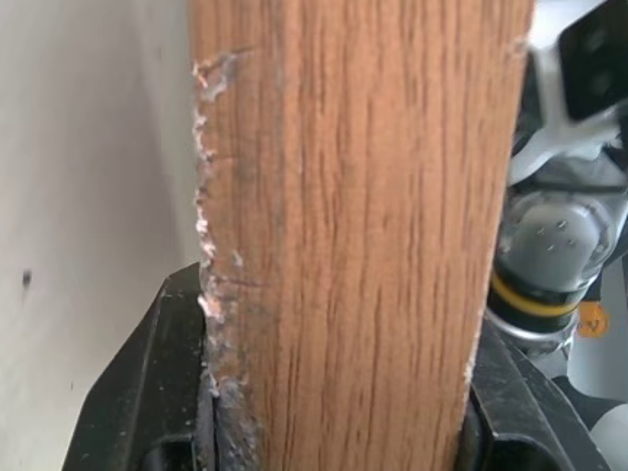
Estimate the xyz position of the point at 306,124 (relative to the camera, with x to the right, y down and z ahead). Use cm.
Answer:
(-0.1, -1.0, 5.3)

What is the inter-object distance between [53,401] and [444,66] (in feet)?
0.391

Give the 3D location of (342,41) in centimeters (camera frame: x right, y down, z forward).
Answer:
(0.2, -1.7, 5.2)

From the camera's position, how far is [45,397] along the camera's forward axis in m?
0.127

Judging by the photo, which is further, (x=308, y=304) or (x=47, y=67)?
(x=47, y=67)

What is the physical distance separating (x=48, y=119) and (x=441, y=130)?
10.4 centimetres

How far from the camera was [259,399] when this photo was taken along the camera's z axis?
0.197 feet

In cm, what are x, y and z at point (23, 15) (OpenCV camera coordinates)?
(-6.2, -4.7, 11.7)

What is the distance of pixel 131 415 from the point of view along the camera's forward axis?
0.061 meters

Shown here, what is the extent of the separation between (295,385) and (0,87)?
94 mm

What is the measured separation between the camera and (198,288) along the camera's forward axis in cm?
8.1

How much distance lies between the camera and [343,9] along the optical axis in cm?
5.1

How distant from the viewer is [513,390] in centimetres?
6.7

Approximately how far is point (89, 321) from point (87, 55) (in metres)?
0.068

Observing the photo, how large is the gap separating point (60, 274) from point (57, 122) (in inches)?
1.42

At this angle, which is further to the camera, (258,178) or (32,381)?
(32,381)

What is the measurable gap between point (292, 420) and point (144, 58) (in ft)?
0.456

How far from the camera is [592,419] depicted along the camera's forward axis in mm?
342

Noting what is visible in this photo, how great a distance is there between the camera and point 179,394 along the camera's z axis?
63mm

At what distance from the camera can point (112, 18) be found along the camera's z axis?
0.493 feet

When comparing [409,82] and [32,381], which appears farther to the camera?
[32,381]
